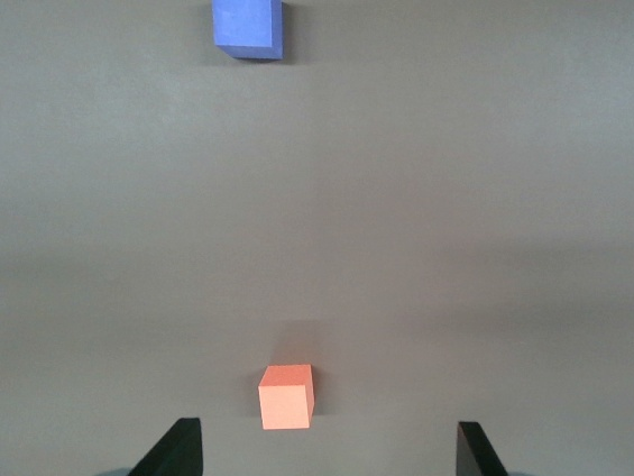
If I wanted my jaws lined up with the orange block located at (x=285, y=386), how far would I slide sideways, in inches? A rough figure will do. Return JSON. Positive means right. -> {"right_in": -3}
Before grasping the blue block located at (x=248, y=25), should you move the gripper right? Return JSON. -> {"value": false}
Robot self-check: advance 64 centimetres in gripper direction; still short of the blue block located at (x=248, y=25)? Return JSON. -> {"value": false}
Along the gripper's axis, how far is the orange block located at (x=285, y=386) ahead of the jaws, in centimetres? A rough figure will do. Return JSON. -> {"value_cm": 38}
